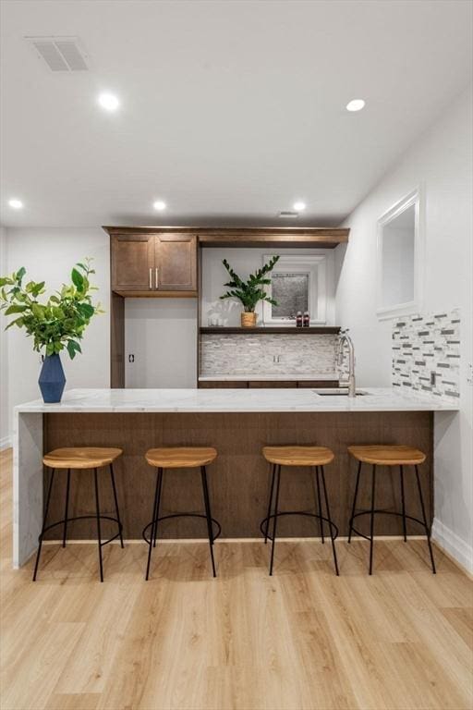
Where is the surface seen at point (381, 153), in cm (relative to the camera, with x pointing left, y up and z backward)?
(-107, 149, -312)

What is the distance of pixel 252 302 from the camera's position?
4.77 meters

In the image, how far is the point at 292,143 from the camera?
2.99 m

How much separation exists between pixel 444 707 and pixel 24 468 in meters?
2.21

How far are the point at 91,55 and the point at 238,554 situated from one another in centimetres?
277

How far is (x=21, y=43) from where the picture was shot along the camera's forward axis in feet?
6.65

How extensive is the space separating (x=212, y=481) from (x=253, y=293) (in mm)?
2658

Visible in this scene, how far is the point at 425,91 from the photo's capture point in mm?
2379

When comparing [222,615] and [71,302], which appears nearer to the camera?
[222,615]

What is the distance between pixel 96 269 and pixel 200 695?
4478 millimetres

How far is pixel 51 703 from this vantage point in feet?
4.80

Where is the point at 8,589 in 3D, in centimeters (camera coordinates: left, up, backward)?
(116, -119, -215)

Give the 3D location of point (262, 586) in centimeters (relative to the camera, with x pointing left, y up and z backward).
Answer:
(-13, -118, -216)

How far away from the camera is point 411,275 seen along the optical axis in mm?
3328

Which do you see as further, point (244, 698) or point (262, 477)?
point (262, 477)

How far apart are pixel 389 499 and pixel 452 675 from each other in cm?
112

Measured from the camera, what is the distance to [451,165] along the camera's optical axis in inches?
98.3

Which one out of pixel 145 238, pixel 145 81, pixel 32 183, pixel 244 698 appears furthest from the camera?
pixel 145 238

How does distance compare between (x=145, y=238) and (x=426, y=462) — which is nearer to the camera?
(x=426, y=462)

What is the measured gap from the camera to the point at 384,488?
2.65 metres

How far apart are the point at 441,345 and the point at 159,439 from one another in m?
1.82

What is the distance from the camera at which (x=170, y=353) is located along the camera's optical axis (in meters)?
5.07

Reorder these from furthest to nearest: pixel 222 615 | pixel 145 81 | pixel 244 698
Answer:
pixel 145 81, pixel 222 615, pixel 244 698
